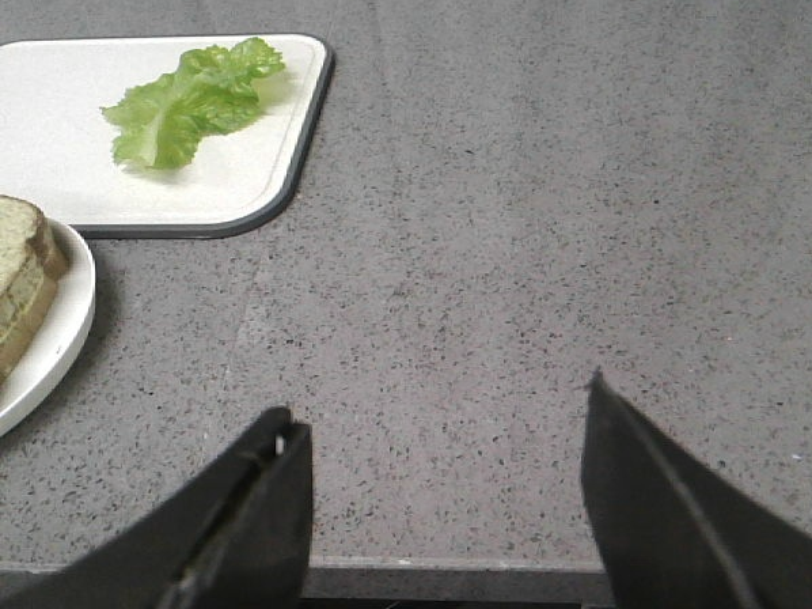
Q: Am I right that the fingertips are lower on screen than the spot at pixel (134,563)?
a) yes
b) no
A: b
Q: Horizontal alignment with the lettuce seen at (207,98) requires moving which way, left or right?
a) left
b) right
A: a
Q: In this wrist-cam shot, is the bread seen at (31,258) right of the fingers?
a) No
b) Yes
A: a
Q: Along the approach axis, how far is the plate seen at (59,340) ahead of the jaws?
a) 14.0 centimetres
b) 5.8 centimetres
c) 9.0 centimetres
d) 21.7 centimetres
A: d
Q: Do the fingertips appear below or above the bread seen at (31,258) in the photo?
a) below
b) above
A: a
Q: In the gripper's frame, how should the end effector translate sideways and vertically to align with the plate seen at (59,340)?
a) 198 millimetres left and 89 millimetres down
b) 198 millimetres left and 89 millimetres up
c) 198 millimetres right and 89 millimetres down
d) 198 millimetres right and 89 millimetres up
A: a
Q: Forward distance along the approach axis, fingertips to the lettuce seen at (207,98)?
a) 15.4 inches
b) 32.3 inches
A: a
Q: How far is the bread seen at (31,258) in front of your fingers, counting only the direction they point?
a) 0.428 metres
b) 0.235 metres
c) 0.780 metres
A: b
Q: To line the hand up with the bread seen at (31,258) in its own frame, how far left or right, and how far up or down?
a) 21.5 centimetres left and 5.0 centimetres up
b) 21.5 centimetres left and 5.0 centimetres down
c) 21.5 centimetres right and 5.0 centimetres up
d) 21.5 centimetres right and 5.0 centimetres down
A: b
